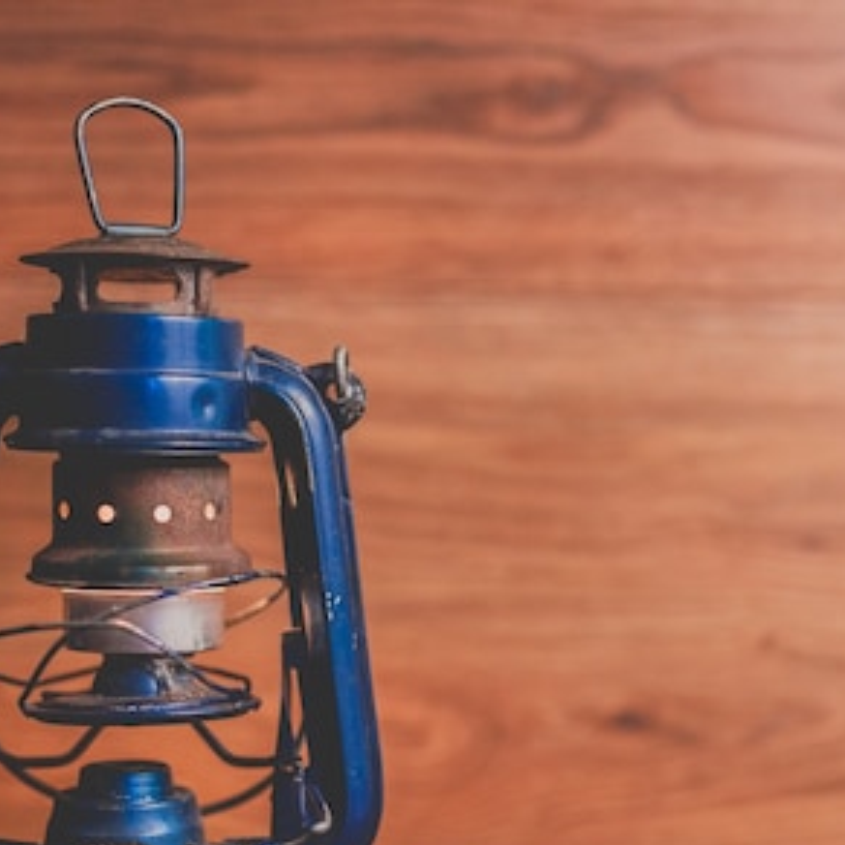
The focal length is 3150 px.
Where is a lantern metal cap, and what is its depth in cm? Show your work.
Pixel: (132, 254)
Opposite edges: (21, 256), (245, 262)
Span in the image = sqrt((245 - 21)^2 + (262 - 256)^2) = 224 px
Real span: about 5.6 cm
Distance = focal length * real span / span in the image = 3150 * 5.6 / 224 = 78.8 cm
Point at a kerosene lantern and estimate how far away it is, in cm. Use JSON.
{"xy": [132, 666], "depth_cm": 81.6}
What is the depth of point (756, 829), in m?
0.966
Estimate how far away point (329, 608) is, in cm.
81.1
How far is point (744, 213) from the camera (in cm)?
94.6
